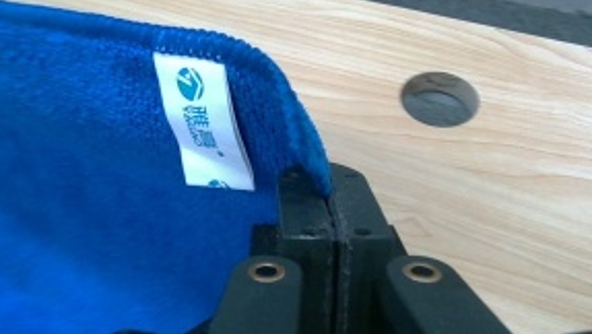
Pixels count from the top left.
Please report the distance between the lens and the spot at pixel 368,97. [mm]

Roughly 300 millimetres

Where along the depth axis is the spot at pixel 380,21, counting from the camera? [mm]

Roughly 345 millimetres

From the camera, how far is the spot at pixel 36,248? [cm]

Roughly 21.4 centimetres

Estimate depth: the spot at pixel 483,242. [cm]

Roughly 23.6 centimetres

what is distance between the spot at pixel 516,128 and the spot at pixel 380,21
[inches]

Roughly 5.2 inches

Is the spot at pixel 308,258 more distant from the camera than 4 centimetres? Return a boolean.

True

